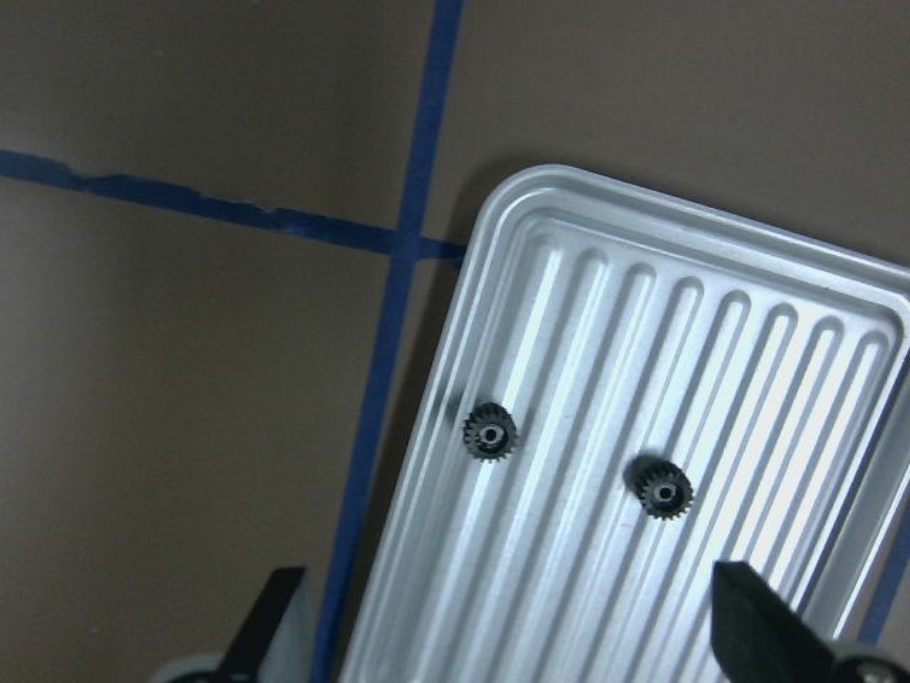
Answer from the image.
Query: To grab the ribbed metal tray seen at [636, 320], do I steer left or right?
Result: right
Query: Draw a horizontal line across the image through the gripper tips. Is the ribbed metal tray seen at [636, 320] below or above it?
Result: above
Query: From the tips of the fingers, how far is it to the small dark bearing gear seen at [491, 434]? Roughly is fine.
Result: approx. 11 centimetres
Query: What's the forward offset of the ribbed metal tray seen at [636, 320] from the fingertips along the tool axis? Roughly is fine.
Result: approx. 11 centimetres
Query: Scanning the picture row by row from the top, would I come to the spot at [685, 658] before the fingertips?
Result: no
